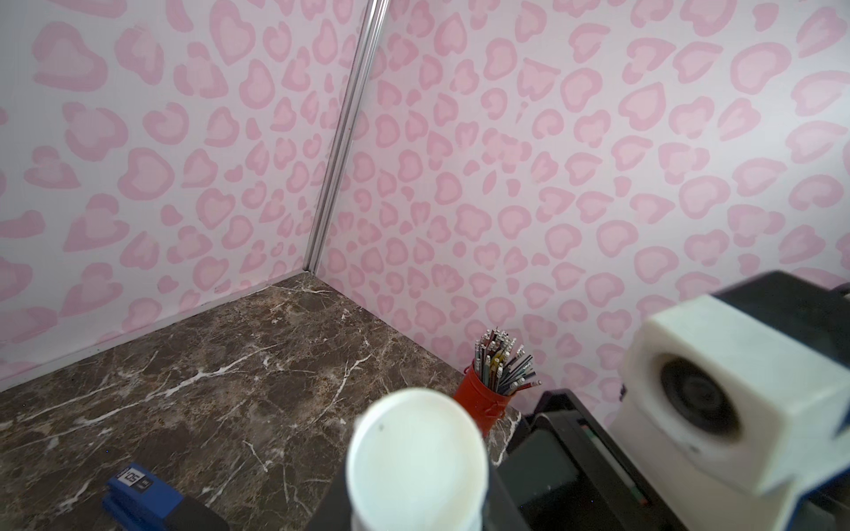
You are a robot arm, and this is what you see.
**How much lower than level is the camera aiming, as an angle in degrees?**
22

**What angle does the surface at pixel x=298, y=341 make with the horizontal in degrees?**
0

